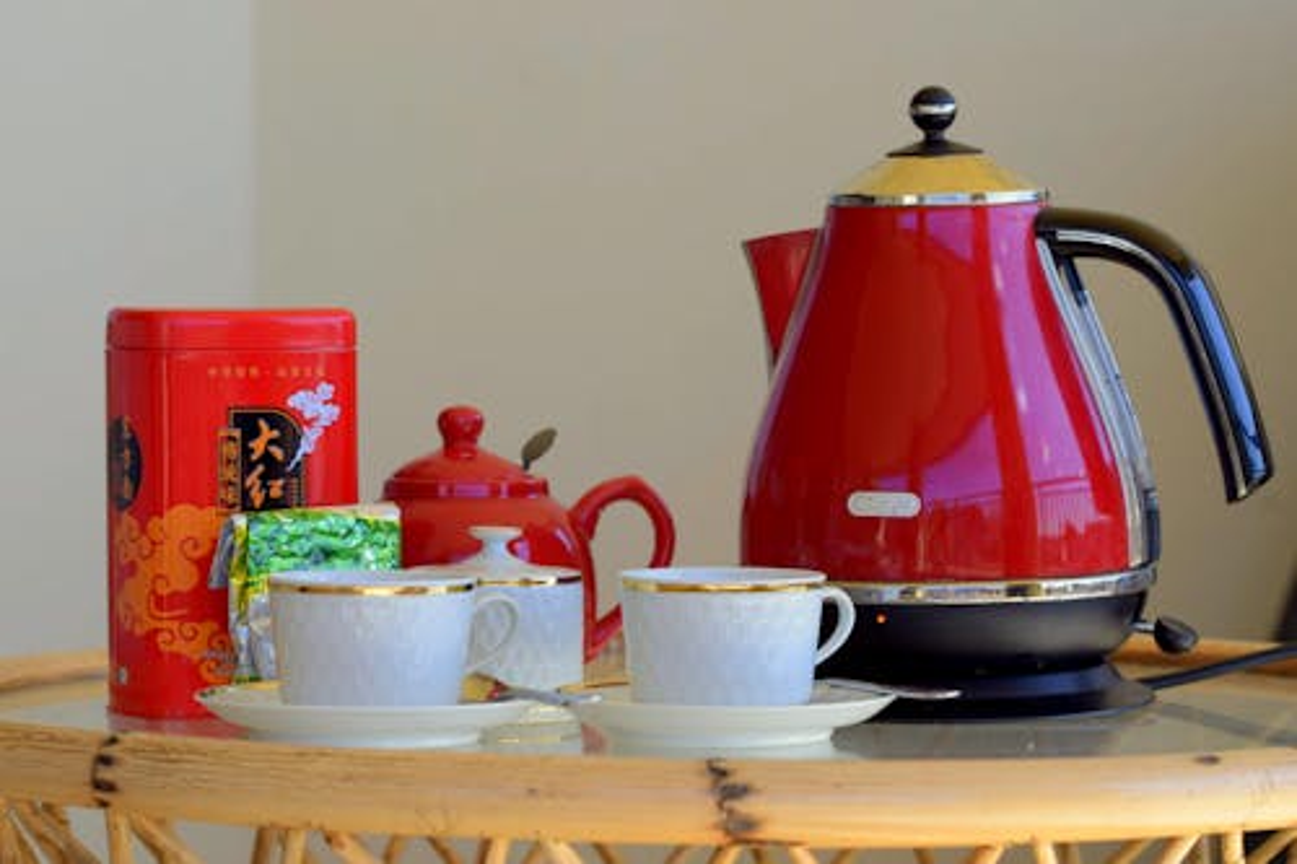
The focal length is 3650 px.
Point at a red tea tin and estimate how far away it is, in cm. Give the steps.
Position in the image: (206, 470)
Opposite edges: (128, 714), (263, 310)
Span in the image = √((263 - 128)² + (714 - 310)²) = 426 px
Physical span ≈ 17.7 cm
Distance = focal length · physical span / span in the image = 3650 · 17.7 / 426 = 151.7 cm
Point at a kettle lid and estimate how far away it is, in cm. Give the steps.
Position in the image: (937, 167)
Opposite edges: (833, 193), (1046, 193)
Span in the image = 1046 - 833 = 213 px
Physical span ≈ 9.0 cm
Distance = focal length · physical span / span in the image = 3650 · 9.0 / 213 = 154.2 cm
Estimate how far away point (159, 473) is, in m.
1.508
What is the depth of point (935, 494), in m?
1.506
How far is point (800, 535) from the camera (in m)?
1.538
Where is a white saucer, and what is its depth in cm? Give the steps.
Position in the image: (356, 720)
Opposite edges: (195, 696), (517, 720)
Span in the image = √((517 - 195)² + (720 - 696)²) = 323 px
Physical span ≈ 12.1 cm
Distance = focal length · physical span / span in the image = 3650 · 12.1 / 323 = 136.7 cm
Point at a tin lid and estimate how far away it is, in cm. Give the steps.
Position in the image: (232, 328)
Opposite edges: (110, 328), (354, 328)
Span in the image = 354 - 110 = 244 px
Physical span ≈ 10.1 cm
Distance = focal length · physical span / span in the image = 3650 · 10.1 / 244 = 151.1 cm
